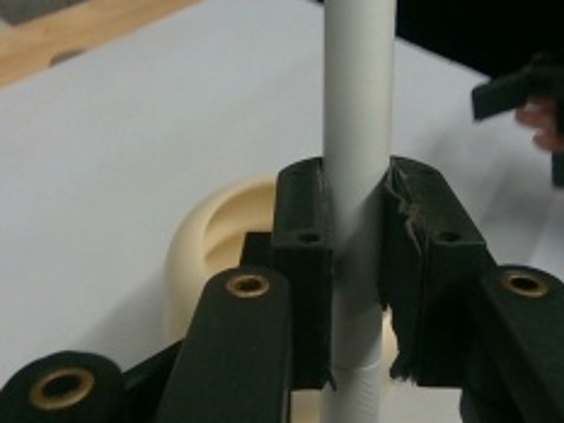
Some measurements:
### what depth is the spot at pixel [407, 397] at
Tell me briefly.
The depth of the spot at pixel [407, 397] is 27.7 cm.

### Checking: how far is the spot at pixel [47, 346] from my camera right now? Tell me briefly.
In this image, the depth of the spot at pixel [47, 346] is roughly 26.8 cm.

### Is the spot at pixel [422, 264] out past 3.4 cm from the camera?
Yes

